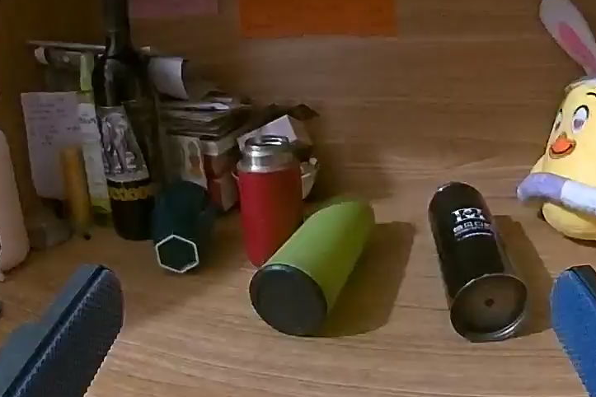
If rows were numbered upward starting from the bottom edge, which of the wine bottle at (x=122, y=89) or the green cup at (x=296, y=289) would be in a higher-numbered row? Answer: the wine bottle
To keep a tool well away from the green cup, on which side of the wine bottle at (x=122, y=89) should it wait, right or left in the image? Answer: left
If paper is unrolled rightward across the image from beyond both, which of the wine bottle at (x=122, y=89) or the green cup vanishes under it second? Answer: the green cup
